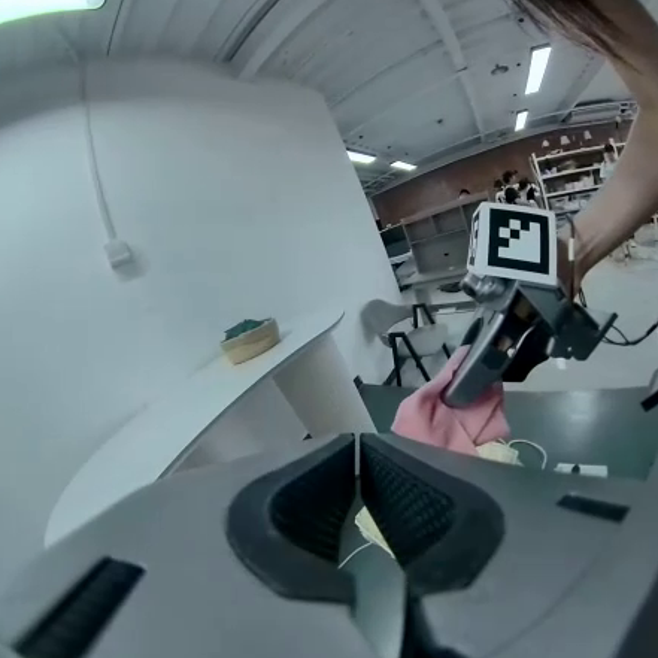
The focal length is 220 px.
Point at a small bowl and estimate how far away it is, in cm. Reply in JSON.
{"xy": [255, 342], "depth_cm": 71.3}
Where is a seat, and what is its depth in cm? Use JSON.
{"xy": [385, 320], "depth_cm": 173.3}
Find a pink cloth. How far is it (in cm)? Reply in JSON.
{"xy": [425, 418], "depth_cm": 20.5}
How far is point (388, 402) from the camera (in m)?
1.398
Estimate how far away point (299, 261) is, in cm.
135.8
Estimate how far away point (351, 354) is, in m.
1.647
